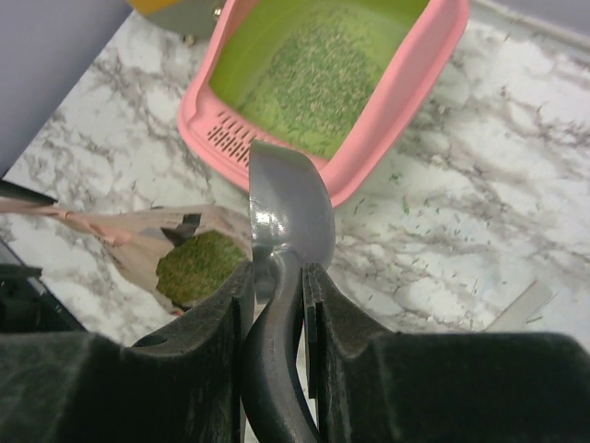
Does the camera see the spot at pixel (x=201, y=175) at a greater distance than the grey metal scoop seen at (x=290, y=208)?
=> yes
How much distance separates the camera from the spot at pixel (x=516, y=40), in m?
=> The camera is 0.497 m from the spot at pixel (x=516, y=40).
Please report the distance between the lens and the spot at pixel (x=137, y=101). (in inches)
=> Its depth is about 24.6 in.
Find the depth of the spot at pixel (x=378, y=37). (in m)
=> Estimated at 0.541 m.
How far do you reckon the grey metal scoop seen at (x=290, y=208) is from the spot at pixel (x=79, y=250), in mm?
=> 548 mm
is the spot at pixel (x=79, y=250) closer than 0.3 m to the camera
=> no
